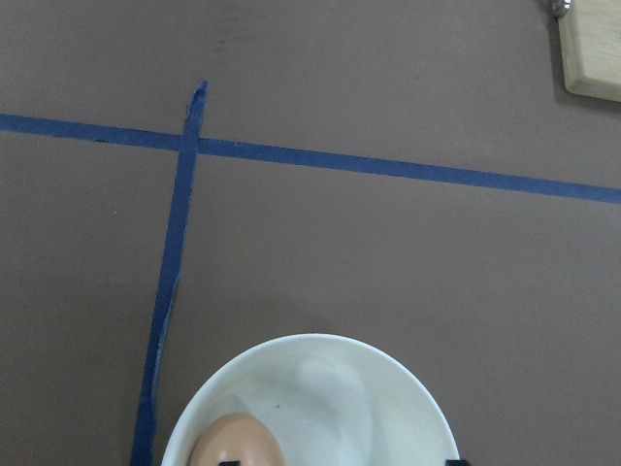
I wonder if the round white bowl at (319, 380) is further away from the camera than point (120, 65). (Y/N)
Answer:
N.
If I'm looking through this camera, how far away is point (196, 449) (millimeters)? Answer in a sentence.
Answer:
Along the camera's viewing axis, point (196, 449) is 189 mm out.
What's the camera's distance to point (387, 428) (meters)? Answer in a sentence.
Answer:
Point (387, 428) sits 0.211 m from the camera.
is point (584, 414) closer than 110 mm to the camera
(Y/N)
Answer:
N.
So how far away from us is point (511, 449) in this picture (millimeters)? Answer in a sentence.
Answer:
Looking through the camera, point (511, 449) is about 236 mm away.
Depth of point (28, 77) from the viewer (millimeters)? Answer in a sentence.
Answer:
The camera sees point (28, 77) at a depth of 253 mm.
